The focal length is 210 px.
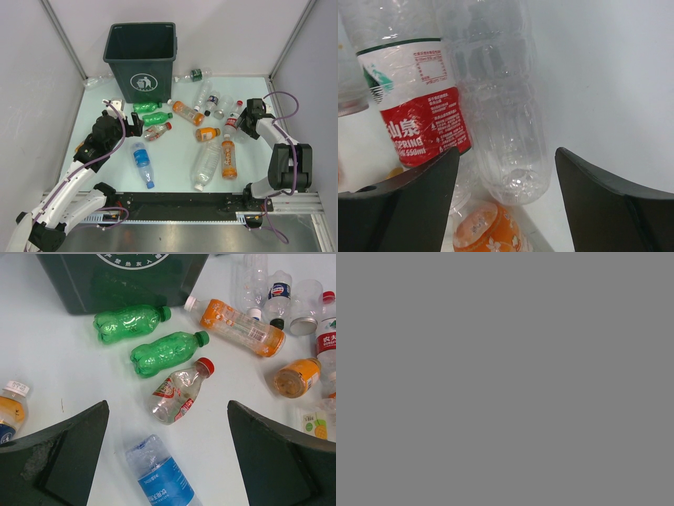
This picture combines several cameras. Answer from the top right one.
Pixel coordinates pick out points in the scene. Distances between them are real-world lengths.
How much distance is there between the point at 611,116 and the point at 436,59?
155mm

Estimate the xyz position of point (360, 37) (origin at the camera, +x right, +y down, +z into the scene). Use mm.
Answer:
(-95, -57, 130)

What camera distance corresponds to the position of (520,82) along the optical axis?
0.609 ft

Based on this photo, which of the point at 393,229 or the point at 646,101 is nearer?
the point at 393,229

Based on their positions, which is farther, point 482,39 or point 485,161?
point 485,161

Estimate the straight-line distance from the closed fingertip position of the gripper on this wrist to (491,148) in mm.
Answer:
63

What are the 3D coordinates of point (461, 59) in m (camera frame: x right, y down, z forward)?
(-0.042, -0.061, 0.185)

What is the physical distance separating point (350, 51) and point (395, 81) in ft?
0.254

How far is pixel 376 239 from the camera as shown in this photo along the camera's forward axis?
6.2 centimetres

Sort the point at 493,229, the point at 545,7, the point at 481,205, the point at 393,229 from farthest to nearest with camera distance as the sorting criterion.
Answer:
the point at 481,205
the point at 493,229
the point at 545,7
the point at 393,229

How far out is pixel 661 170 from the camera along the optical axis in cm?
19.7

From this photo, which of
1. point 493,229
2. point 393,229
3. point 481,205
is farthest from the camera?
point 481,205

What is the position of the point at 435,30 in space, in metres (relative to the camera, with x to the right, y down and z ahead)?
(-0.052, -0.070, 0.146)

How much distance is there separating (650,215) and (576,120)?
145 mm

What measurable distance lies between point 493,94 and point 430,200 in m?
0.118

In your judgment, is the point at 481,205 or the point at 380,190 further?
the point at 481,205

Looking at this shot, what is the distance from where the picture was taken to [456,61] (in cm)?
18.6

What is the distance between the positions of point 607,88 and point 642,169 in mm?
90

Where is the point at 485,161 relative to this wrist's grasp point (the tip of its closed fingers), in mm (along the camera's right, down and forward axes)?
(-23, 20, 67)

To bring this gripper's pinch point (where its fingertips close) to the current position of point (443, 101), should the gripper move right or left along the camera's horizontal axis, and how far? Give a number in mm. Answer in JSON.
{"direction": "left", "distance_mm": 46}

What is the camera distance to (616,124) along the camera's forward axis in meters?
0.188

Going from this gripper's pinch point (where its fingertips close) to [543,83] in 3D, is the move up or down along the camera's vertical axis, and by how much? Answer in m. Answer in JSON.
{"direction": "up", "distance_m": 0.056}

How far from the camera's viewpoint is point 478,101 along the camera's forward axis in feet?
0.644

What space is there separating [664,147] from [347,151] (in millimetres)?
334

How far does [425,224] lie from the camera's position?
3.58 inches

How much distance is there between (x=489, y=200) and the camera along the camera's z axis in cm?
22.4

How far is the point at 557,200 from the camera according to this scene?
0.222 meters
